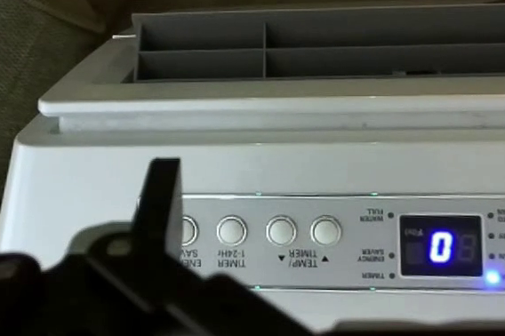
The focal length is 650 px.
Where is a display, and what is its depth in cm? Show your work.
Position in the image: (441, 238)
Edges: (400, 246), (481, 246)
Apparent size = 481 - 400 = 81 px
Physical size ≈ 3.9 cm
Depth = focal length · physical size / apparent size = 650 · 3.9 / 81 = 31.3 cm
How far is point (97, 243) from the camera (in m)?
0.115
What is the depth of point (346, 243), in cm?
33.0
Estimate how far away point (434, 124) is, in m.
0.336
